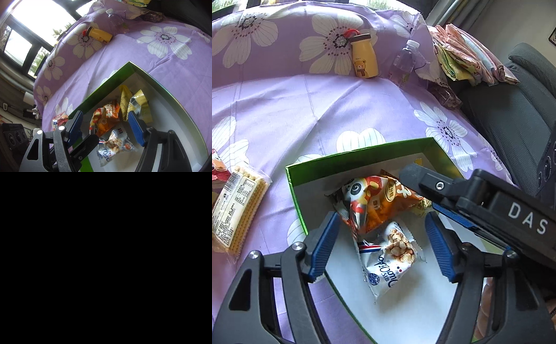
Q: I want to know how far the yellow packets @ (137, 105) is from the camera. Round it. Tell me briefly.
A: It's roughly 0.12 m from the lens.
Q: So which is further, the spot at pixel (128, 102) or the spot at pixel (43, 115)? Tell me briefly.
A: That would be the spot at pixel (43, 115).
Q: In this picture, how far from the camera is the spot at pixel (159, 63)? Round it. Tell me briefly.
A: 0.18 m from the camera.
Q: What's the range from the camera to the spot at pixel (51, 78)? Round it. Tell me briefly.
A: Depth: 0.51 m.
